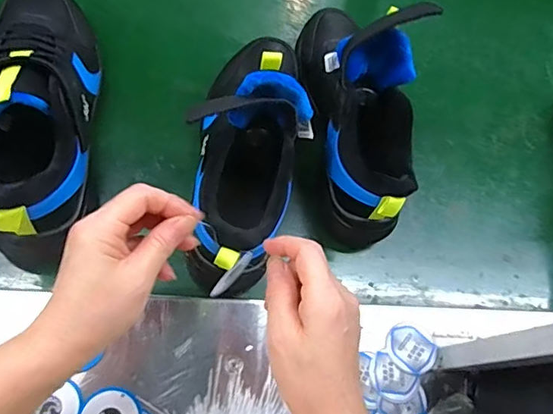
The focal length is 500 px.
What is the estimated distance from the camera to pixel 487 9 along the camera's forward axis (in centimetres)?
71.0

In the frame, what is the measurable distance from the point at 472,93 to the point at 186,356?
47.8 cm

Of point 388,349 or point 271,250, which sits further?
point 388,349

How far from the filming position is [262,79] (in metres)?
0.412

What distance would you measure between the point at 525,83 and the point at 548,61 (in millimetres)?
66

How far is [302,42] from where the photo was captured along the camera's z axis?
0.576 m

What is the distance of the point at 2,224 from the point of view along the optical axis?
378 mm

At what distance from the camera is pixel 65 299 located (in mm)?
302

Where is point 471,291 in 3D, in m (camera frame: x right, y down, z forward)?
(0.210, 0.091, 0.548)

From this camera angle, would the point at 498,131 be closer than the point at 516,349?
No

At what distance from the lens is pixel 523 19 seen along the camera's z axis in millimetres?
716

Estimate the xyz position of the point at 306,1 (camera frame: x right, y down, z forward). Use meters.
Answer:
(0.039, -0.272, 0.654)

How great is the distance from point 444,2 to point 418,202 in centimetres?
32.0

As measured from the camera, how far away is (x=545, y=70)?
2.277ft

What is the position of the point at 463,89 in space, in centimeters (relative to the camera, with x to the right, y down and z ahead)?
(24.3, -15.2, 64.7)

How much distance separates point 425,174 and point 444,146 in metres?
0.051

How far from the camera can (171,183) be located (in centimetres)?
52.0

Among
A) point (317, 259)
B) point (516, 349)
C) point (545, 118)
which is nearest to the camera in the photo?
point (317, 259)

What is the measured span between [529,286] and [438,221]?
4.95 inches

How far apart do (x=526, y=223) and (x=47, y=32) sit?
1.848 feet

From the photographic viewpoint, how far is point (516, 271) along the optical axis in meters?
0.577

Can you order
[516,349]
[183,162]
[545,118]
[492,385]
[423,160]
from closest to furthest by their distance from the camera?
1. [516,349]
2. [492,385]
3. [183,162]
4. [423,160]
5. [545,118]

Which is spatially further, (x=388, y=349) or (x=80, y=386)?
(x=388, y=349)
